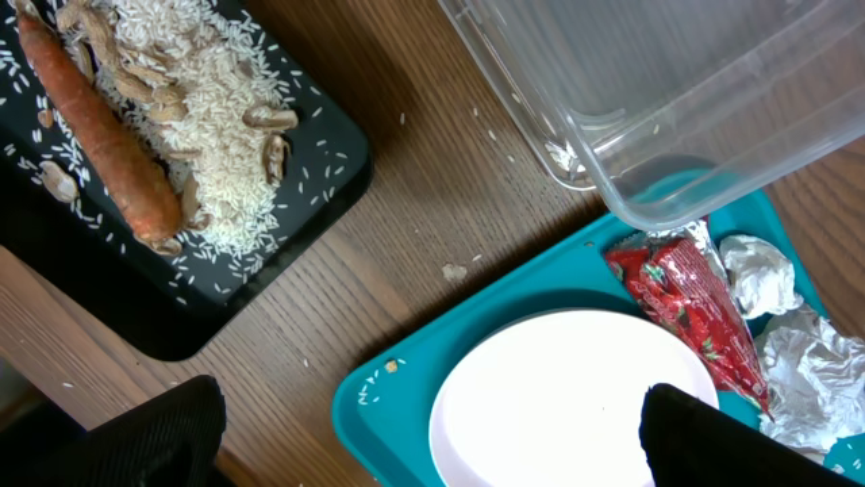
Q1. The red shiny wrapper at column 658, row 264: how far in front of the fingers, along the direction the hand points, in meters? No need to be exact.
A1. 0.14 meters

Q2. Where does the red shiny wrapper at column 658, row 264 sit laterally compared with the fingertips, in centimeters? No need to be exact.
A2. right: 12 centimeters

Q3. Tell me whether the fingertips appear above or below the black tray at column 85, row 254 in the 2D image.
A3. below

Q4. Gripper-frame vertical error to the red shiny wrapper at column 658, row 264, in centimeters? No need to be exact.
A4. down: 4 centimeters

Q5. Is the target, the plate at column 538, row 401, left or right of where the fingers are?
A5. right

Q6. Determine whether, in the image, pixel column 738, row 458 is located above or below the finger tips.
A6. below

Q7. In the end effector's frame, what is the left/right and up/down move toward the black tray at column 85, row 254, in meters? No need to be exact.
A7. left: 0.21 meters / down: 0.05 meters

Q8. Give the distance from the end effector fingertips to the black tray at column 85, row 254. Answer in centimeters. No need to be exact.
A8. 27 centimeters

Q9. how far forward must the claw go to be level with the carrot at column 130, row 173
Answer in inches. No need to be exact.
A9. 6 inches

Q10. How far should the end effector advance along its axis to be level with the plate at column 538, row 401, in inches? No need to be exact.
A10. 6 inches

